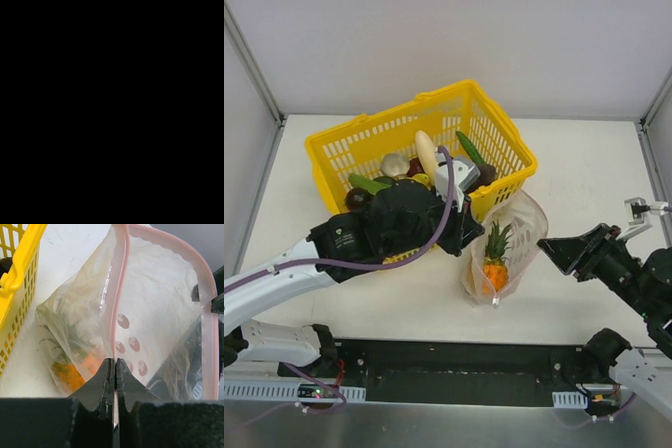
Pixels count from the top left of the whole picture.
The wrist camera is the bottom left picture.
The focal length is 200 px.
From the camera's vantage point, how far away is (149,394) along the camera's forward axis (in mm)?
80

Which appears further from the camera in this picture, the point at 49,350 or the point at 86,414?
the point at 49,350

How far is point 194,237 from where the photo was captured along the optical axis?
0.587 meters

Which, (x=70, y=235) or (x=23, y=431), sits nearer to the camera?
(x=23, y=431)

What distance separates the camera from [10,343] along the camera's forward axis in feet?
1.250

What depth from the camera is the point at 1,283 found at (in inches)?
8.37

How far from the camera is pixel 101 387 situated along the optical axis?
0.088 metres

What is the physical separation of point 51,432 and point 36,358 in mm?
430

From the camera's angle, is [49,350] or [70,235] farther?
[70,235]

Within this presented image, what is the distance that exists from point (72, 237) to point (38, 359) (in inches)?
13.04

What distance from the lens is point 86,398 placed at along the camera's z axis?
7.5cm

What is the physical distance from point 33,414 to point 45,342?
0.426 metres

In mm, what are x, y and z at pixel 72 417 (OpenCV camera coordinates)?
(-6, 13, 32)

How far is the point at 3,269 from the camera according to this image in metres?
0.344

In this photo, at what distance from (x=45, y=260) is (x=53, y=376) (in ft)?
0.937

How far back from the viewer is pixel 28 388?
41.2 cm

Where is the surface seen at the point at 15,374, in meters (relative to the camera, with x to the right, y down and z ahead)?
(-0.195, 0.078, 0.412)

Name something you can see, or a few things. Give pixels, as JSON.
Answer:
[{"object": "zipper", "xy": [118, 294]}]
